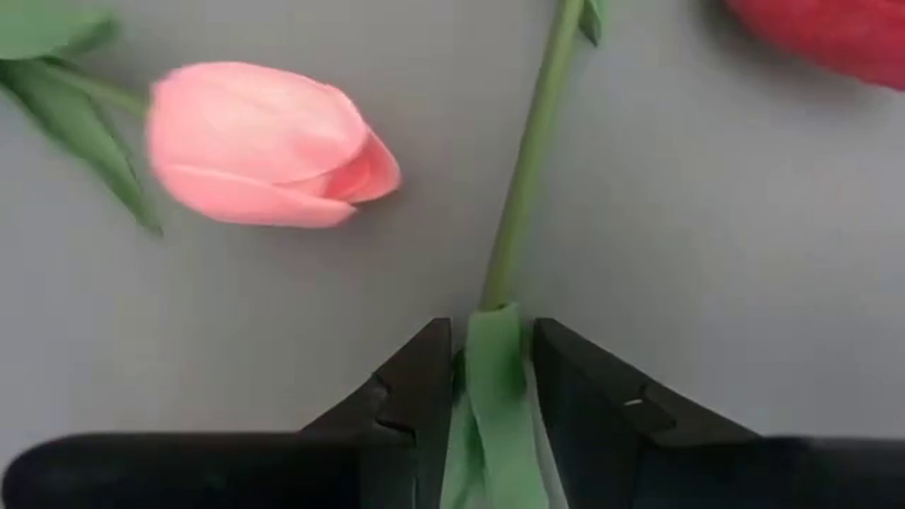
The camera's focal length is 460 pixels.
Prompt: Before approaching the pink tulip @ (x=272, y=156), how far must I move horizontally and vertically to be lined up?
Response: The horizontal and vertical correction to target the pink tulip @ (x=272, y=156) is 1.7 in to the left and 1.7 in up.

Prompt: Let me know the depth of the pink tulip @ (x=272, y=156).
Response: Judging by eye, the pink tulip @ (x=272, y=156) is 3.3 in from the camera.

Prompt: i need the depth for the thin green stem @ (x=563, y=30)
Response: The estimated depth of the thin green stem @ (x=563, y=30) from the camera is 3.5 in.

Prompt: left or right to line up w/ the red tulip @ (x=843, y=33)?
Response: Relative to my fingers, the red tulip @ (x=843, y=33) is on my right.

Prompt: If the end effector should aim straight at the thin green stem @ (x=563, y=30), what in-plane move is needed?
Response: The planar move that aligns the end effector with the thin green stem @ (x=563, y=30) is 0.4 in to the right and 2.6 in up.

